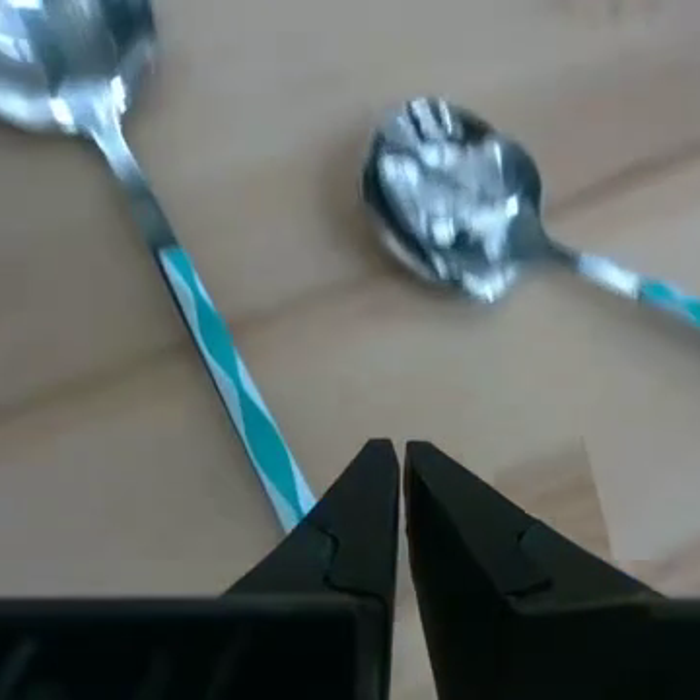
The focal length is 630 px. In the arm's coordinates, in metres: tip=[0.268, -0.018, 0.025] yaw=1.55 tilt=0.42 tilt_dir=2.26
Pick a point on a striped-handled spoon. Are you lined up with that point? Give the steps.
Striped-handled spoon: at (174, 273)
Going straight down, the gripper lands at: (343, 431)
Offset right in the picture ≈ -0.036 m
Offset up in the picture ≈ 0.034 m
Picture right, in the arm's axes = (cos(yaw), sin(yaw)) = (cos(1.55), sin(1.55)) = (0.021, 1.000)
Picture up, in the arm's axes = (-sin(yaw), cos(yaw)) = (-1.000, 0.021)
Move = offset right × picture right + offset up × picture up = -0.036 × (0.021, 1.000) + 0.034 × (-1.000, 0.021) = (-0.035, -0.035) m
Goal = tip + move = (0.268, -0.018) + (-0.035, -0.035) = (0.233, -0.053) m
Distance to move = √((-0.035)² + (-0.035)²) = 0.049 m
Lined up (within 0.02 m)? 0.049 ≥ 0.02, so no
